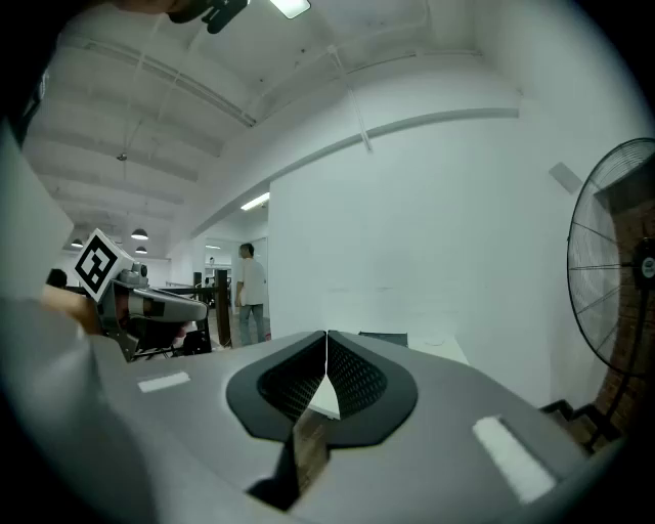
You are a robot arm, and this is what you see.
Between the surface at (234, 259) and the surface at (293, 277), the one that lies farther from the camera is the surface at (234, 259).
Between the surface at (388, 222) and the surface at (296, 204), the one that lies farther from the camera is the surface at (296, 204).
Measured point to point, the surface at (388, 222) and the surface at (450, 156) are 0.580 m apart.
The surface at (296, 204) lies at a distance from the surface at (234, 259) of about 4.186 m.
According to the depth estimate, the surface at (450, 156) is 0.676 m from the camera.
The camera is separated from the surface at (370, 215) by 0.907 m.
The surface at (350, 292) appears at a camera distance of 0.938 m.
